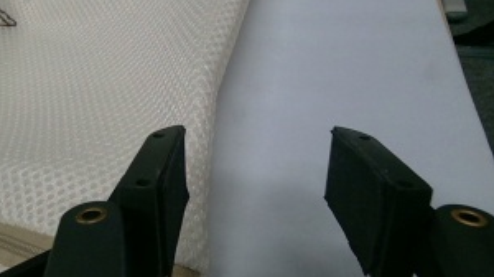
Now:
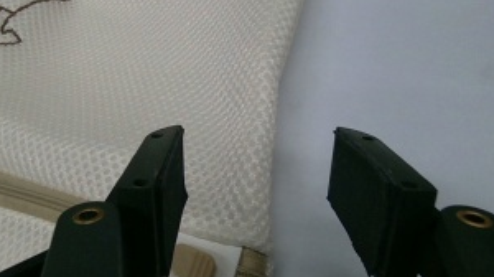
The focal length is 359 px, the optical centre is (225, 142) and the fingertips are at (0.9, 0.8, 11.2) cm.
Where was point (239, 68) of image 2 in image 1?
[176, 77]
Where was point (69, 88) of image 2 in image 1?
[4, 110]
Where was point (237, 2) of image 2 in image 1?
[178, 16]
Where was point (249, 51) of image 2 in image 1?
[184, 60]
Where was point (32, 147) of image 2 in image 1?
out of view
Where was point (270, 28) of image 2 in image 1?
[206, 36]
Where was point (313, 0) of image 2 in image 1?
[256, 14]
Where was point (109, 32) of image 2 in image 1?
[52, 54]
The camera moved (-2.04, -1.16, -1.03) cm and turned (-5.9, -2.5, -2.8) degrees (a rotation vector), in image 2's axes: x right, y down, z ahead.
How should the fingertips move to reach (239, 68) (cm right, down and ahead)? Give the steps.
In image 1: (176, 77)
Lens distortion: small
Corrected for the turn = (176, 77) rotated by (5.9, 2.5, 2.8) degrees = (195, 36)
Disparity in x = 195 - 239 = -44 px
Pixels from centre = 195 - 225 = -30 px
Depth = (focal length * move right - pixels from centre * move ahead) / disparity = (359 * (-2.04) - (-30) * (-1.03)) / (-44) = (-732.36 - 30.9) / (-44) = -763.26 / (-44) = 17.3 cm
Right of the camera = (x - centre x) * depth / focal length = (239 - 225) * 17.3 / 359 = 0.7 cm
Down from the camera = (y - centre y) * depth / focal length = (68 - 142) * 17.3 / 359 = -3.6 cm
Offset = (right, down, depth) - fingertips = (0.7, -3.6, 17.3) - (0.9, 0.8, 11.2) = (-0.2, -4.4, 6.1) cm
If I closed now, would that point be between the fingertips? no
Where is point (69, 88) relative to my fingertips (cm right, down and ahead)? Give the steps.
In image 1: (4, 110)
Lens distortion: small
Corrected for the turn = (4, 110) rotated by (5.9, 2.5, 2.8) degrees = (24, 63)
Disparity in x = 24 - 69 = -45 px
Pixels from centre = 24 - 225 = -201 px
Depth = (focal length * move right - pixels from centre * move ahead) / disparity = (359 * (-2.04) - (-201) * (-1.03)) / (-45) = (-732.36 - 207.03) / (-45) = -939.39 / (-45) = 20.9 cm
Right of the camera = (x - centre x) * depth / focal length = (69 - 225) * 20.9 / 359 = -9.1 cm
Down from the camera = (y - centre y) * depth / focal length = (88 - 142) * 20.9 / 359 = -3.1 cm
Offset = (right, down, depth) - fingertips = (-9.1, -3.1, 20.9) - (0.9, 0.8, 11.2) = (-10.0, -3.9, 9.7) cm
If I closed now, would that point be between the fingertips? no
